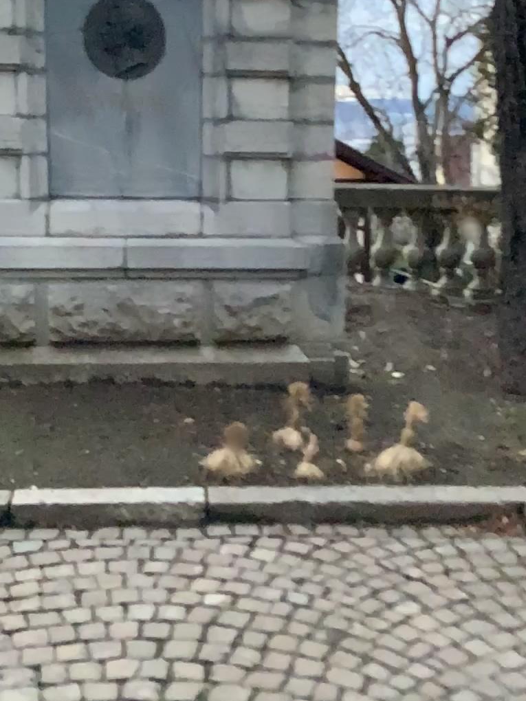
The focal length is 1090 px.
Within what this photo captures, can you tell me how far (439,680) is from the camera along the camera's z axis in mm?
3042

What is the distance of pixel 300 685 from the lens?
297 centimetres

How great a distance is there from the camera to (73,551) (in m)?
3.81

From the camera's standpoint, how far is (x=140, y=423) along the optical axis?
4823 mm

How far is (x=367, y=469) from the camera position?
4.46 metres

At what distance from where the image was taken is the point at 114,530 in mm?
3986

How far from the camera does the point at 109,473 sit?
4.36m

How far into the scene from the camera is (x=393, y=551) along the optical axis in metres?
3.89

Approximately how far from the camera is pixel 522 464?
4.45m
